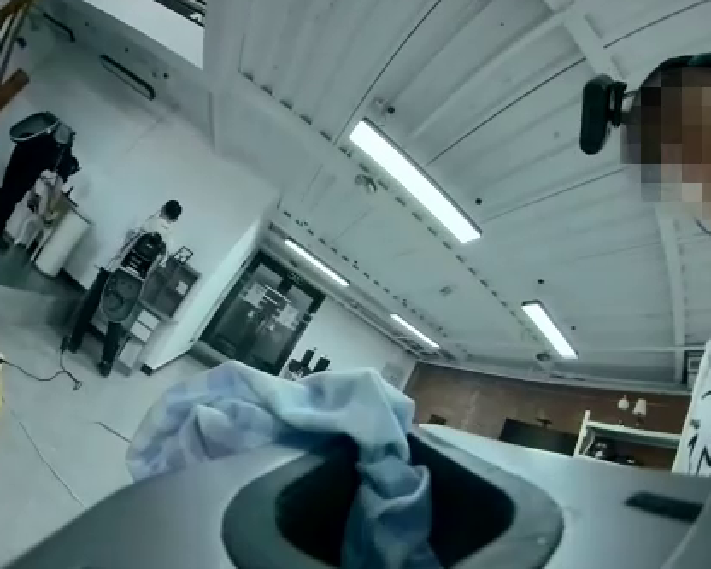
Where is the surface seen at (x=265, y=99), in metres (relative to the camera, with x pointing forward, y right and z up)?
(2.168, -0.890, 1.775)

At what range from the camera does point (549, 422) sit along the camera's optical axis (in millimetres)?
2880

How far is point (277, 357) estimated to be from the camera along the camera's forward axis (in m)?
5.36

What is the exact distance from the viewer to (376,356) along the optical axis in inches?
230.64

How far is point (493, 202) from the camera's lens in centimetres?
197.5

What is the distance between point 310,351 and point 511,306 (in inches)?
154.50

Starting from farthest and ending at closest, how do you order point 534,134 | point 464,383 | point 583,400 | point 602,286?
point 464,383 > point 583,400 > point 602,286 > point 534,134

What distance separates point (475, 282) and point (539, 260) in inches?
35.65

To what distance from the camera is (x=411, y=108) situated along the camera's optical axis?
1.68 meters

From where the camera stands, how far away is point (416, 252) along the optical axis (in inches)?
126.53

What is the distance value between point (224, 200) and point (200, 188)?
348 mm

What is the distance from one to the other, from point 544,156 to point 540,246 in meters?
0.93

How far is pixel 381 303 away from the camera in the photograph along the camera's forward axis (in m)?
4.80

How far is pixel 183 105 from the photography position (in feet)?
9.23

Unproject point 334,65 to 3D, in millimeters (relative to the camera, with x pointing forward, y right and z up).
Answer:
(1658, -197, 1673)

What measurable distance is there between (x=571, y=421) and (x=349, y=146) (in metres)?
4.69

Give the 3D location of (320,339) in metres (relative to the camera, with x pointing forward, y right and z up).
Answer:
(5.439, -0.759, -1.166)

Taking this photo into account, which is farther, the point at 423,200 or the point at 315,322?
the point at 315,322

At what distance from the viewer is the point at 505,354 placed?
4207mm

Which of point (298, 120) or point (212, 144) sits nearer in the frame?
point (298, 120)

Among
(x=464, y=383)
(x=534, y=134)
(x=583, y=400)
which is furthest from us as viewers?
(x=464, y=383)

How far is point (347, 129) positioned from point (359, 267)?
2615mm

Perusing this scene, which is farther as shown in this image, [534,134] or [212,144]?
[212,144]
